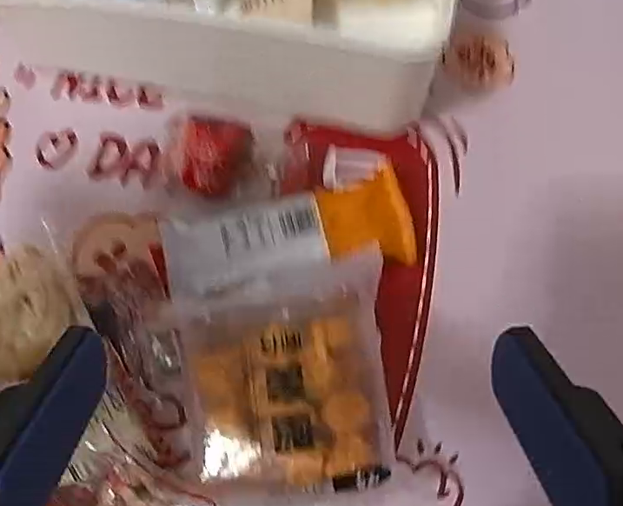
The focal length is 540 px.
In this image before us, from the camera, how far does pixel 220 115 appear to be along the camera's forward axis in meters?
0.32

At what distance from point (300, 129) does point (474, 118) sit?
0.354 feet

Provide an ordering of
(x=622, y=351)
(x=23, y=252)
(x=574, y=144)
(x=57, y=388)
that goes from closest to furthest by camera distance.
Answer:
1. (x=57, y=388)
2. (x=23, y=252)
3. (x=622, y=351)
4. (x=574, y=144)

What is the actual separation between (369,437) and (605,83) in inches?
11.07

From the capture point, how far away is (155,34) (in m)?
0.26

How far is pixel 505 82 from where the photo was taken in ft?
1.04

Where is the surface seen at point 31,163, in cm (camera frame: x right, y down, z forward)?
(-18.4, -5.4, 31.1)

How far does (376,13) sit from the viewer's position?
13.25 inches

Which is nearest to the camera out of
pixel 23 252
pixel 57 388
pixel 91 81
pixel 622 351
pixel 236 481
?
pixel 57 388

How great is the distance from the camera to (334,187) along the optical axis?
294mm

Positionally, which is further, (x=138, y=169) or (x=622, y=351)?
(x=138, y=169)

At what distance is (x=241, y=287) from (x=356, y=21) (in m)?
0.20

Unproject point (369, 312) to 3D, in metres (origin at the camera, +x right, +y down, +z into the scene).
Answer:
(0.026, 0.027, 0.234)

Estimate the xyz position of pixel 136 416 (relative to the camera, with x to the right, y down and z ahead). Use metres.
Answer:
(-0.082, 0.080, 0.237)

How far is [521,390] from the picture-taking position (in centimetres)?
9.9

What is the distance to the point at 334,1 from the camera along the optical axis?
338 mm

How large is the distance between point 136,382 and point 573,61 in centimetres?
34.3

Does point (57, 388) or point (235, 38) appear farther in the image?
point (235, 38)

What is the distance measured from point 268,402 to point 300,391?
14mm

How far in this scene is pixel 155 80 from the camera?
1.017ft

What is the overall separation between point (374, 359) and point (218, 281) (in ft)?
0.28

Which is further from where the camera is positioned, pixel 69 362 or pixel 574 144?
pixel 574 144

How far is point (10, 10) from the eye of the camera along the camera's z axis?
0.27m
